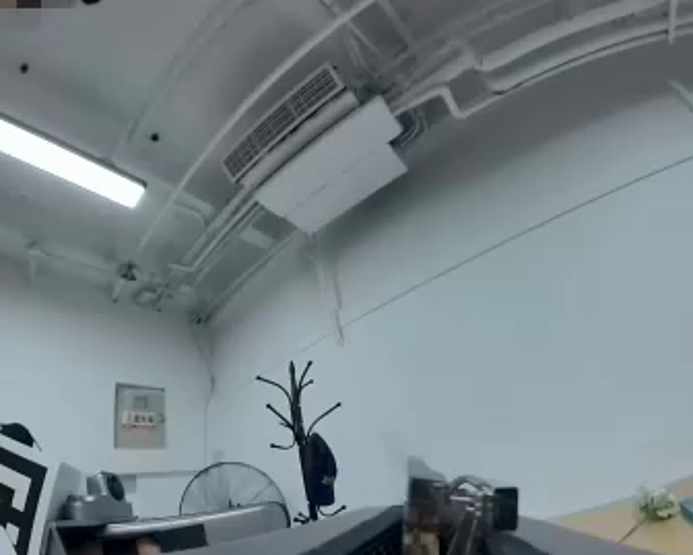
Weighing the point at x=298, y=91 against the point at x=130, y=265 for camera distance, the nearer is the point at x=298, y=91.
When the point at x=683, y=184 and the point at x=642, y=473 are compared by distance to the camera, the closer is the point at x=642, y=473.
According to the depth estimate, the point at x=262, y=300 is 3.2 meters from the camera.
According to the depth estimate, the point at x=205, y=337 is 3.8 meters from the camera.
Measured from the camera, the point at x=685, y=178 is 1.2 meters away.
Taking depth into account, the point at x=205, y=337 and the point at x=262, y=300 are 1.1 meters apart.
